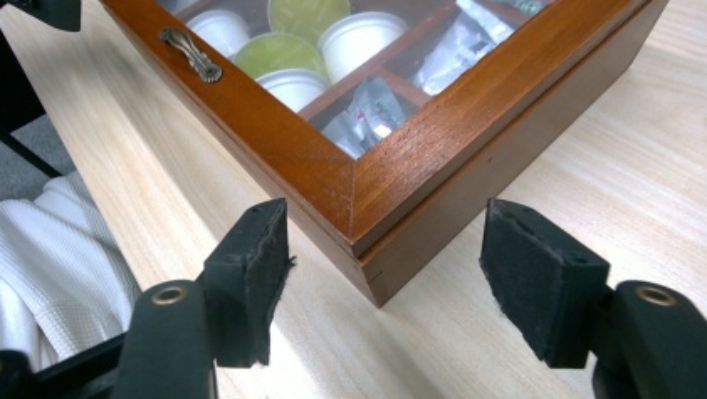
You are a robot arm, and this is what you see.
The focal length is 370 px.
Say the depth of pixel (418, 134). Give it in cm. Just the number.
12.2

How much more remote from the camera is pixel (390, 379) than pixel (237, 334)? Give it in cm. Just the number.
7.3

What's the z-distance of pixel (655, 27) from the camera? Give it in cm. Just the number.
21.5

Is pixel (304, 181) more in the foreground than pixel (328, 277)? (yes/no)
yes

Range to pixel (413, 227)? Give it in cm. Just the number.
12.6

